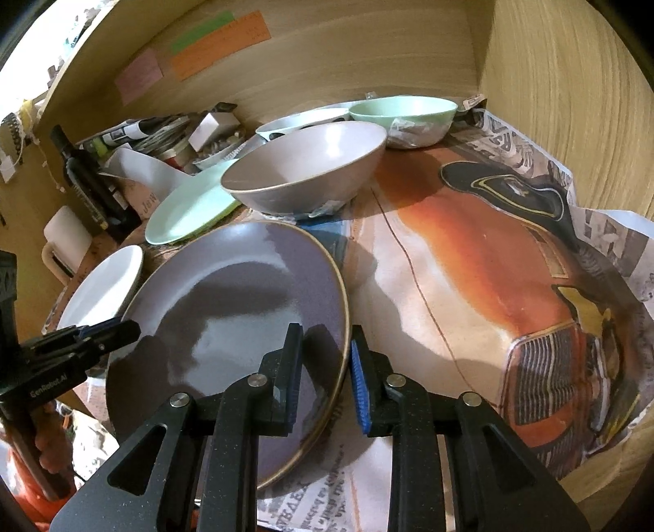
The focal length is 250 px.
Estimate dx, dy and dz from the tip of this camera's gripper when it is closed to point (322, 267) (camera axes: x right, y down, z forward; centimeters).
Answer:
(0.0, -3.9, 0.9)

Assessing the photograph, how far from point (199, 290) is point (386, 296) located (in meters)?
0.142

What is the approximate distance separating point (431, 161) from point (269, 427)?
11.02 inches

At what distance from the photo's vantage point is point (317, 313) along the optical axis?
0.418 ft

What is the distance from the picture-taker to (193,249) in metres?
0.196

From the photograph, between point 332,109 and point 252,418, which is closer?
point 252,418

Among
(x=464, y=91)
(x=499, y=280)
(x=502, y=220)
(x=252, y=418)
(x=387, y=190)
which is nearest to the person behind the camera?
(x=252, y=418)

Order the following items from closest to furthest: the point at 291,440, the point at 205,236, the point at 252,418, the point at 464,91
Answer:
the point at 252,418 → the point at 291,440 → the point at 205,236 → the point at 464,91

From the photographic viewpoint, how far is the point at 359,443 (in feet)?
0.309

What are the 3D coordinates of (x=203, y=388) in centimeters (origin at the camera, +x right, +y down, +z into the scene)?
(-7.2, 7.2, 13.2)

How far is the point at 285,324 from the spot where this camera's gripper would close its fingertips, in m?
0.025

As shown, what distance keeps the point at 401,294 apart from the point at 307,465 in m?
0.104

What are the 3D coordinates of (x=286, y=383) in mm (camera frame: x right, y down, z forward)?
(-11, 37, 77)

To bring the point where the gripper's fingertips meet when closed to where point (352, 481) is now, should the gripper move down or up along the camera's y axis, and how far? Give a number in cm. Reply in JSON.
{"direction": "down", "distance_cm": 5.6}

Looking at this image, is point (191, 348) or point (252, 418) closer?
point (252, 418)

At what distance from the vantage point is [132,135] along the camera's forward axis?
0.999 feet

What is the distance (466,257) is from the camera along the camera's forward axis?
0.450 feet

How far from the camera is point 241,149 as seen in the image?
0.364 m

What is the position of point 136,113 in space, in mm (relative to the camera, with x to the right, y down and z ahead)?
(-425, -364, 380)

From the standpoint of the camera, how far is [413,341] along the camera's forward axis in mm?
119

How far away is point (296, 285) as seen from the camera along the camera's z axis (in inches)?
5.89

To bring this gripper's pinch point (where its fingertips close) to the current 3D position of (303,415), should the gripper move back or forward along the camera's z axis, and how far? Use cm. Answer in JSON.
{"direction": "back", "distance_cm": 3.5}

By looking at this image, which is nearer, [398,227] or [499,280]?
[499,280]

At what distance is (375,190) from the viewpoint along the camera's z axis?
22.5cm

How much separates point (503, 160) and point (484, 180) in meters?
0.073

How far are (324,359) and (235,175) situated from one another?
8.03 inches

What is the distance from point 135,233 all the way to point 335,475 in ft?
1.487
